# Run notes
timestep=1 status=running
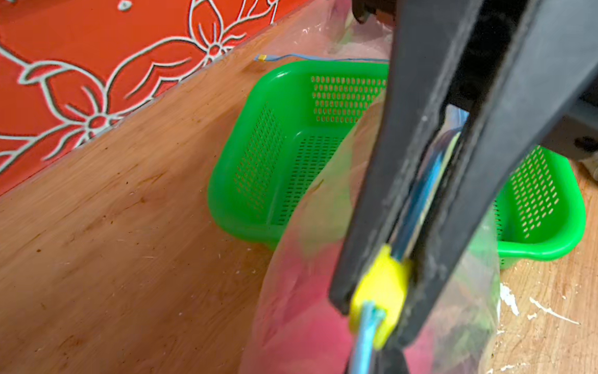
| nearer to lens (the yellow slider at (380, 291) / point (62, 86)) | the yellow slider at (380, 291) |
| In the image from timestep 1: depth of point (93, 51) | 571 millimeters |
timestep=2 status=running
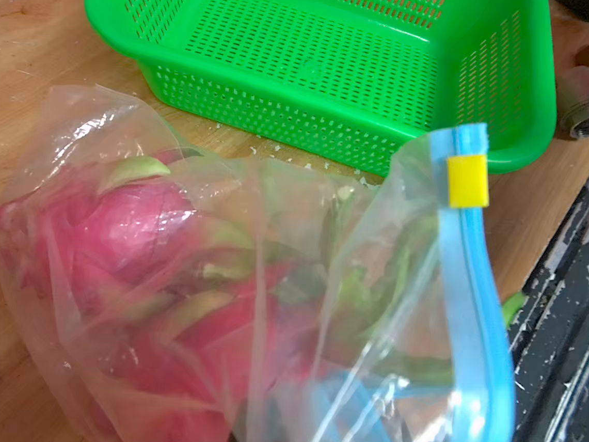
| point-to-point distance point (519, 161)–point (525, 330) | 148 millimeters |
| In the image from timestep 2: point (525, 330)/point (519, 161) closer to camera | point (519, 161) |
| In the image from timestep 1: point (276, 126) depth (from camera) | 499 millimeters |
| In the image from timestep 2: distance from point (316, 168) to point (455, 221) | 246 millimeters |
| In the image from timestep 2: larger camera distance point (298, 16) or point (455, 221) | point (298, 16) |
